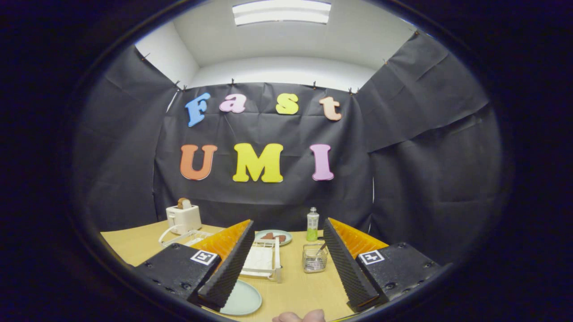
How far away does the green bottle @ (x=312, y=225) sit from the point where this was shot? [centimetres] 64.2 centimeters.
How far away does the white dish rack @ (x=262, y=259) sit from the point where this was shot? [centimetres] 41.0 centimeters.
The spot at (x=283, y=241) or the spot at (x=286, y=180): which one is farther away from the camera? The spot at (x=286, y=180).
